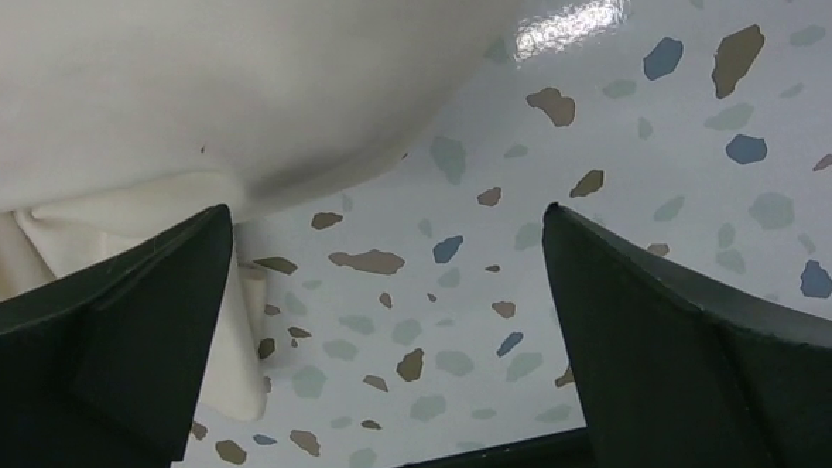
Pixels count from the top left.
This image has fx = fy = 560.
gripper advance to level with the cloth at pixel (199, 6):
3 inches
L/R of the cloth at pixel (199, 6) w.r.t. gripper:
Left
